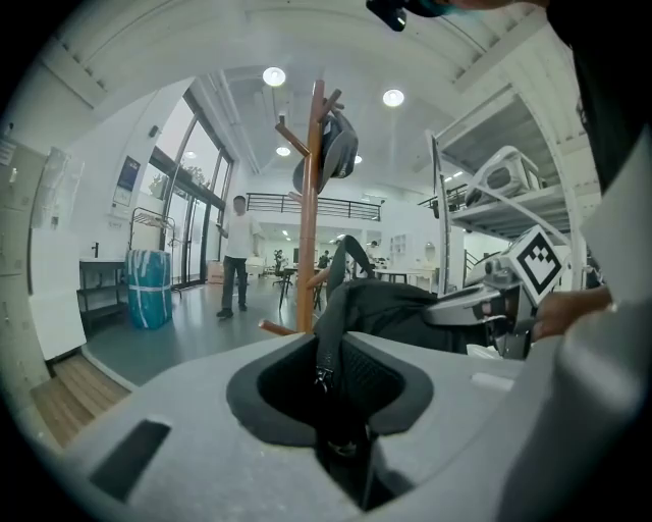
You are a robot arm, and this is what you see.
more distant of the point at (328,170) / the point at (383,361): the point at (328,170)
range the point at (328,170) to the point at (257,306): 285 centimeters
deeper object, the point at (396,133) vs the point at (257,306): the point at (396,133)
